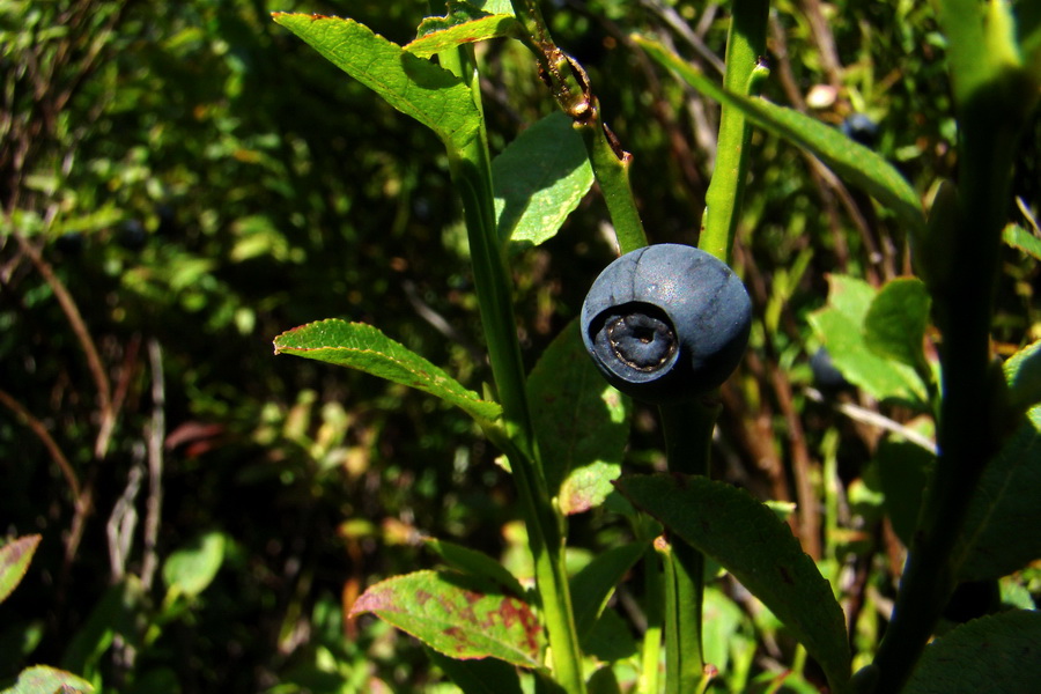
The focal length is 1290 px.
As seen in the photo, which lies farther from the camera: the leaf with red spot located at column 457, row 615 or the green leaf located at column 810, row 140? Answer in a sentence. Comparing how far the leaf with red spot located at column 457, row 615 and the green leaf located at column 810, row 140 are from the camera, the farther is the leaf with red spot.
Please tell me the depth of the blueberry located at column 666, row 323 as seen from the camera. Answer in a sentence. The camera sees the blueberry located at column 666, row 323 at a depth of 68 mm.
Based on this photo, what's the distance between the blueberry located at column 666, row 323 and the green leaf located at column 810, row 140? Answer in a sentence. A string stretched from the blueberry located at column 666, row 323 to the green leaf located at column 810, row 140 would measure 20 mm.
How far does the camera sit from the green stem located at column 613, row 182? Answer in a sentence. In this image, the depth of the green stem located at column 613, row 182 is roughly 58 mm.
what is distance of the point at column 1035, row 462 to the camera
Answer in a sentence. The depth at the point at column 1035, row 462 is 63 mm.
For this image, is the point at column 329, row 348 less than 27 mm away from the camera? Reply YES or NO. NO
